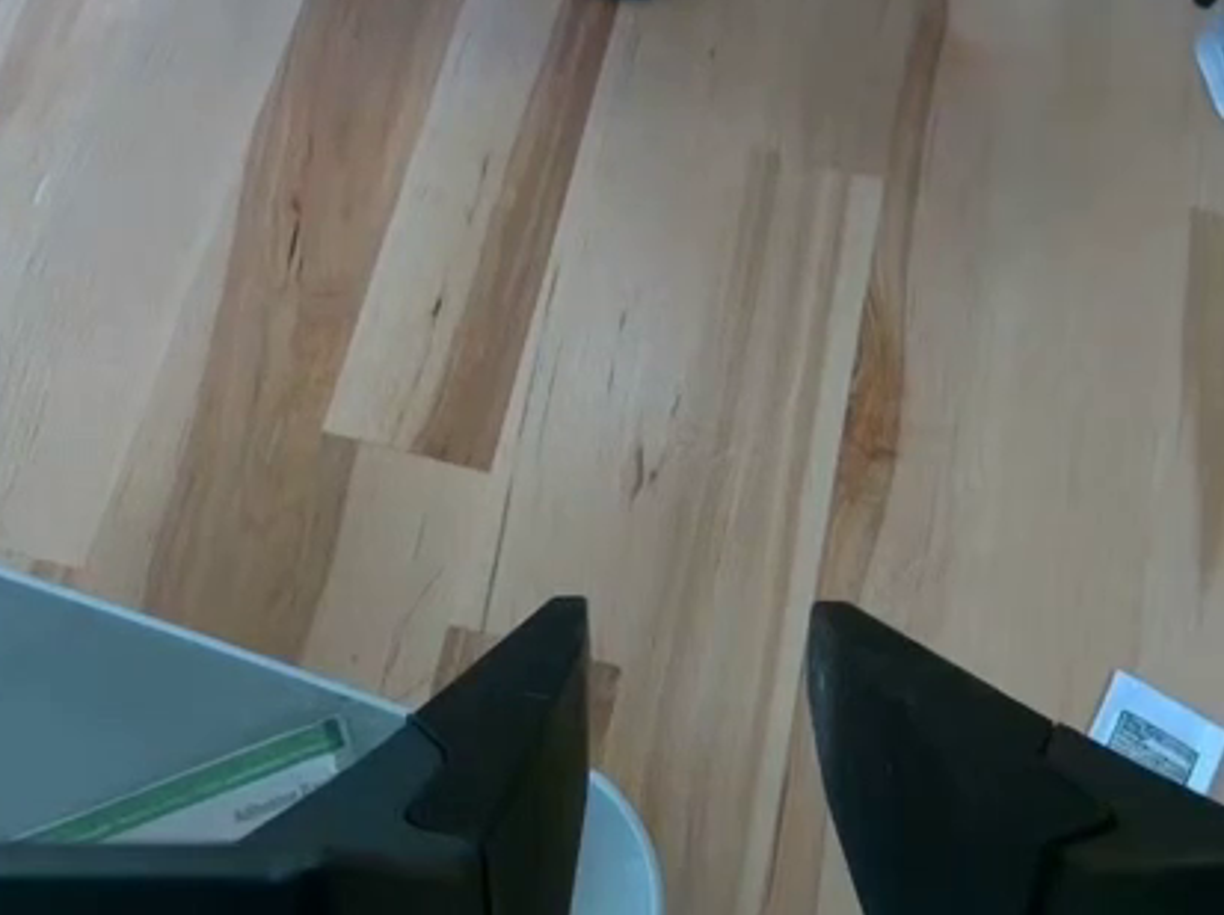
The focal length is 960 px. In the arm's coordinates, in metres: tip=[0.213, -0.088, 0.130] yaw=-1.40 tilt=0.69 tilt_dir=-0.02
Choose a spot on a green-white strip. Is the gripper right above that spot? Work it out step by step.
Green-white strip: at (194, 789)
Going straight down, the gripper lands at: (587, 735)
Gap right in the image ≈ -0.089 m
Gap up in the image ≈ -0.013 m
Image right, in the arm's axes = (cos(yaw), sin(yaw)) = (cos(-1.40), sin(-1.40)) = (0.170, -0.985)
Image up, in the arm's axes = (-sin(yaw), cos(yaw)) = (0.985, 0.170)
Move = gap right · image right + gap up · image up = -0.089 · (0.170, -0.985) + (-0.013) · (0.985, 0.170) = (-0.028, 0.085) m
Target = tip + move = (0.213, -0.088) + (-0.028, 0.085) = (0.185, -0.003) m
Length of the move = √((-0.028)² + 0.085²) = 0.089 m
Lined up (within 0.02 m)? 0.089 ≥ 0.02, so no
